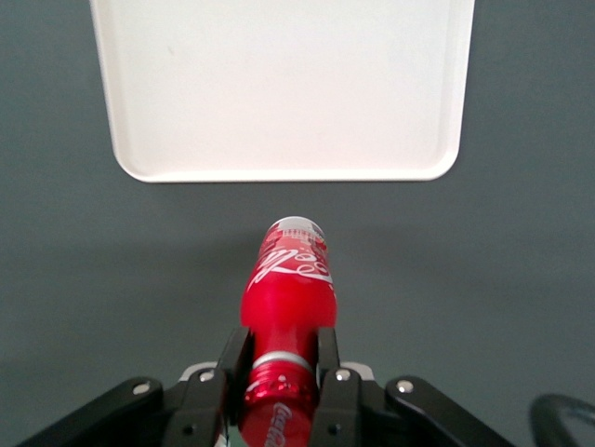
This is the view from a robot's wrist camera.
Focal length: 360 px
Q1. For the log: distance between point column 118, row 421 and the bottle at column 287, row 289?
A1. 8.6 cm

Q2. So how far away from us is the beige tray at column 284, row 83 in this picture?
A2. 35.9 cm

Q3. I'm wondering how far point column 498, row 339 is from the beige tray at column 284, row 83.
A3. 41.0 cm

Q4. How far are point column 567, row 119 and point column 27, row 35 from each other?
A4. 54.8 cm

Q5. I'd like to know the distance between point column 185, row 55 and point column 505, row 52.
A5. 31.7 cm

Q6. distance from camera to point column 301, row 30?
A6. 34.5 cm

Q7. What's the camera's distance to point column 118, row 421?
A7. 9.4 cm

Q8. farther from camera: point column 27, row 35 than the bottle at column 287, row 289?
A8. yes

